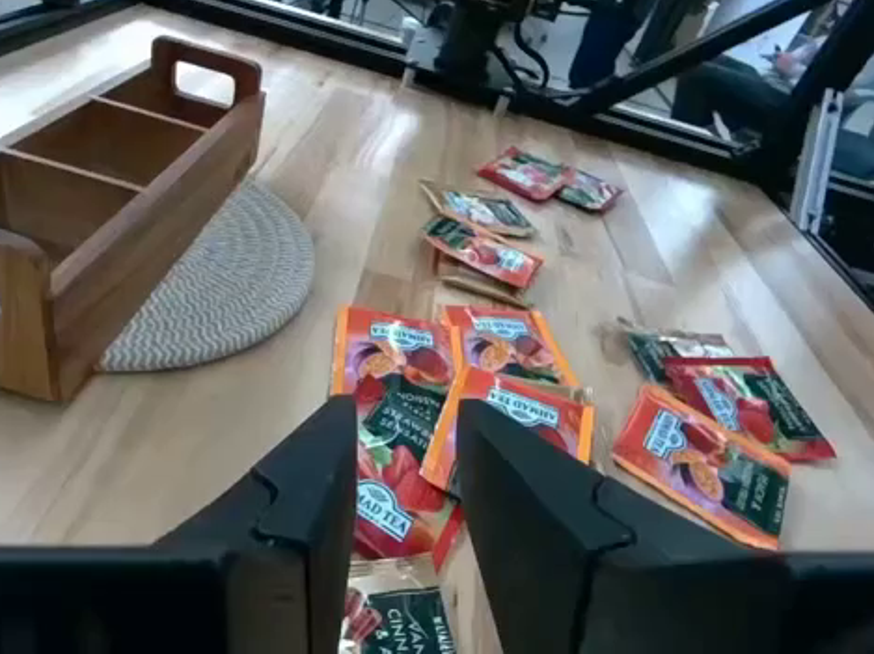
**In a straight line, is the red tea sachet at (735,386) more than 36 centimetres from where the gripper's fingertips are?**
No.

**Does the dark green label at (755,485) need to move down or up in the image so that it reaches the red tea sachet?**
Up.

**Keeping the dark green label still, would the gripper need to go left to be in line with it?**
No.

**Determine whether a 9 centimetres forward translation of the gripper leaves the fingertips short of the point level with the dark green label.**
Yes.

